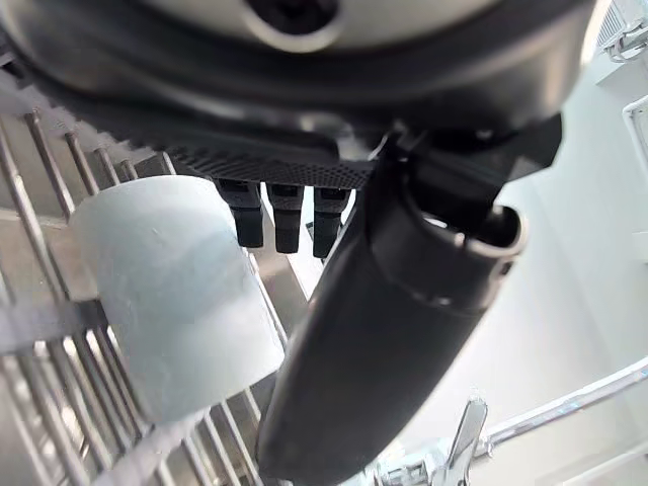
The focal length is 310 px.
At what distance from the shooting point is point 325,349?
7.4 cm

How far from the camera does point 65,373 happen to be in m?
0.164

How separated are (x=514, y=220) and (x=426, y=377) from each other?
4.1cm

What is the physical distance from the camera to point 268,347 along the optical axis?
179mm

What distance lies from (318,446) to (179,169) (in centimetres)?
29.4

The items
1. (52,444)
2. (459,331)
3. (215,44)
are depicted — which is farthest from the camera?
(52,444)

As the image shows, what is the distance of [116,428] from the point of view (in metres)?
0.177

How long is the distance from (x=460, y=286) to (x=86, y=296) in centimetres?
22.6

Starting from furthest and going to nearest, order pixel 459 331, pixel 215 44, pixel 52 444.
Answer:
pixel 52 444, pixel 459 331, pixel 215 44

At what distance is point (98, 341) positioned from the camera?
0.188 meters

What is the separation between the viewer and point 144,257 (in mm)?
162

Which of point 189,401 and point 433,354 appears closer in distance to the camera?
point 433,354

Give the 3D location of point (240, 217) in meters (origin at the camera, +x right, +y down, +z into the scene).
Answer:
(-0.049, -0.019, 0.152)

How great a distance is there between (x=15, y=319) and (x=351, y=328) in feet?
0.610

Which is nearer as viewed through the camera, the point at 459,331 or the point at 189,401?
the point at 459,331

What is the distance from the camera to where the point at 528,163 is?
0.195 feet

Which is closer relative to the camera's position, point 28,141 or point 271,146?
point 271,146

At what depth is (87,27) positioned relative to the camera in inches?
1.64

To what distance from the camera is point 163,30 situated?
4.3cm

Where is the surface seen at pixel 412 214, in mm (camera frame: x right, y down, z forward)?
(14, -8, 57)

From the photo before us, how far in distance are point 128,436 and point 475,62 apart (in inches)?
9.47

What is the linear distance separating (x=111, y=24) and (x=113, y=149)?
25.4 centimetres

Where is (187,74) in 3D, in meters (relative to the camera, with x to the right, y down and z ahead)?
(-0.023, -0.028, 0.047)
